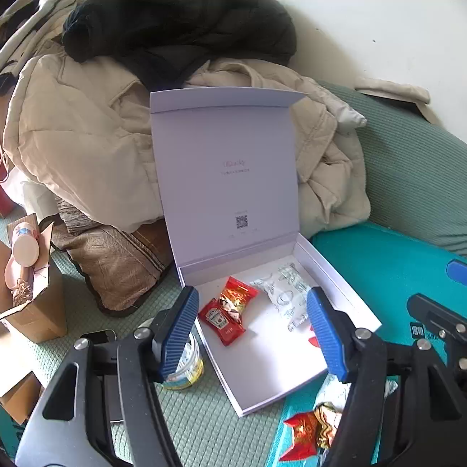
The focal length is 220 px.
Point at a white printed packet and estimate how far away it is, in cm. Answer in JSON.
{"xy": [287, 289], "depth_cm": 31.2}
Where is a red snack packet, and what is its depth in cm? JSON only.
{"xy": [213, 315], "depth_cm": 30.3}
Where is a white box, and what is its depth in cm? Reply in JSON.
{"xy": [223, 144], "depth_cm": 30.1}
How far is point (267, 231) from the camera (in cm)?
37.0
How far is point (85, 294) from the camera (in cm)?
29.9
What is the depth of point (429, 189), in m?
0.456
